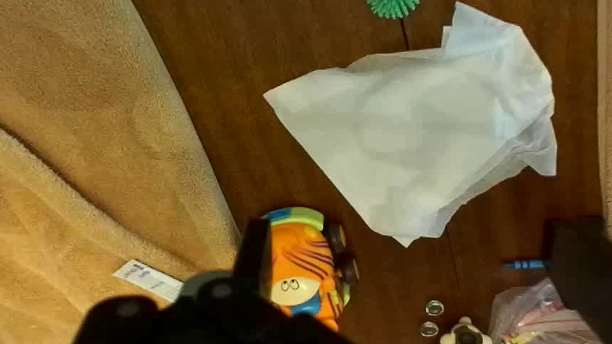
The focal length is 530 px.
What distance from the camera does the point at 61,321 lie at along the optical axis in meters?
0.540

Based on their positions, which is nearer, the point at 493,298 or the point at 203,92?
the point at 203,92

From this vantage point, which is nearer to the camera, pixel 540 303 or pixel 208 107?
pixel 208 107

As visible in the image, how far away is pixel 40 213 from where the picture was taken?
46.3 cm

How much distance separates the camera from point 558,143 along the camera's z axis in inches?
17.31

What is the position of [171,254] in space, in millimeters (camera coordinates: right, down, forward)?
(-128, 79, 504)

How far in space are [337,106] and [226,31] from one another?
0.105m

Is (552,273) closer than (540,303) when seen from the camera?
Yes

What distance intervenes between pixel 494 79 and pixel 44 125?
0.363 m

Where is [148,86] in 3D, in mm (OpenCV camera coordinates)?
(-125, -68, 419)

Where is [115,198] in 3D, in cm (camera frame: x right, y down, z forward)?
(-17.3, 2.4, 48.1)

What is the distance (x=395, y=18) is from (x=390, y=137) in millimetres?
100

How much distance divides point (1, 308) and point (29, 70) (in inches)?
10.13

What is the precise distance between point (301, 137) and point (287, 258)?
103 mm

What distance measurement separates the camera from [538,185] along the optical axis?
18.32 inches

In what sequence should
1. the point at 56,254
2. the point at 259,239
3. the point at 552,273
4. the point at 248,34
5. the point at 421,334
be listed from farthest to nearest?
the point at 421,334 → the point at 56,254 → the point at 248,34 → the point at 552,273 → the point at 259,239

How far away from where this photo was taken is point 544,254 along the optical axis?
1.667 feet

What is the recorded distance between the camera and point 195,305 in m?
0.114

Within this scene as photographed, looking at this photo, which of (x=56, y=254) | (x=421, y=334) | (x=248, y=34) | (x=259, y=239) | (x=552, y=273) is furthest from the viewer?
(x=421, y=334)

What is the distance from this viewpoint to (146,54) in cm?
40.8

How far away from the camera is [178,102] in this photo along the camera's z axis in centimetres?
43.2

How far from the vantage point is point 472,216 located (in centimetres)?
48.8

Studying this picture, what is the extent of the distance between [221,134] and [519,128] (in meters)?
0.244
